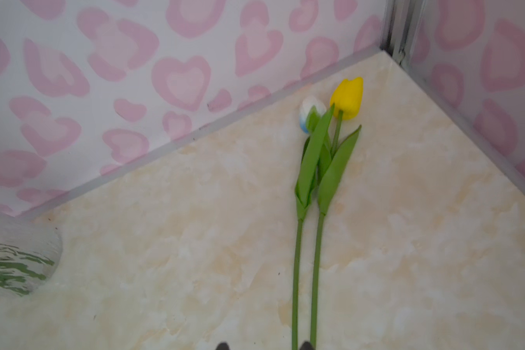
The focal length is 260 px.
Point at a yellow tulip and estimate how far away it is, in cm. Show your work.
Location: (346, 99)
Edges: (332, 95), (361, 99)
Span in the image = √((361 − 332)² + (99 − 95)²) = 29 px
Physical span ≈ 3.2 cm
Distance = focal length × physical span ÷ span in the image = 260 × 3.2 ÷ 29 = 28.7 cm
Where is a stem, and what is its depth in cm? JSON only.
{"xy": [296, 263], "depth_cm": 25.7}
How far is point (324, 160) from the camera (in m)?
0.282
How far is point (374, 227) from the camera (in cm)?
25.9
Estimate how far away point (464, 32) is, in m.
0.298
